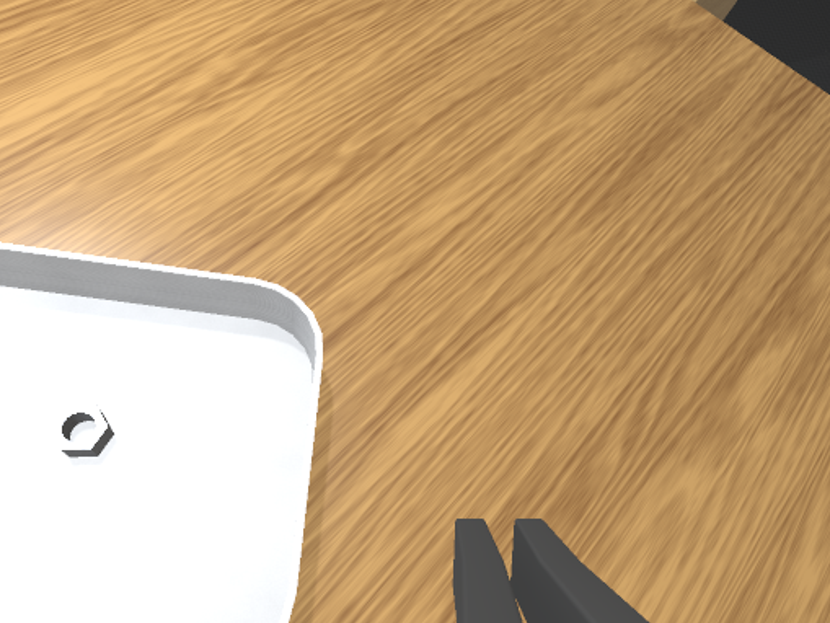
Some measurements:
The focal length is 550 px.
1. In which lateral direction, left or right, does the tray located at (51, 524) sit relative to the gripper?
left
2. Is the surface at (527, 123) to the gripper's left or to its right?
right
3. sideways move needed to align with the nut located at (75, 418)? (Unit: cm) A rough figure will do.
16 centimetres left
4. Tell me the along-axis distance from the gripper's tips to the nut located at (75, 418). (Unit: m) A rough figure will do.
0.08 metres
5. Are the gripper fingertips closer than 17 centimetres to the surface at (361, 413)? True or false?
true
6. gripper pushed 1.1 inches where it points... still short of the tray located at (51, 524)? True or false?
true
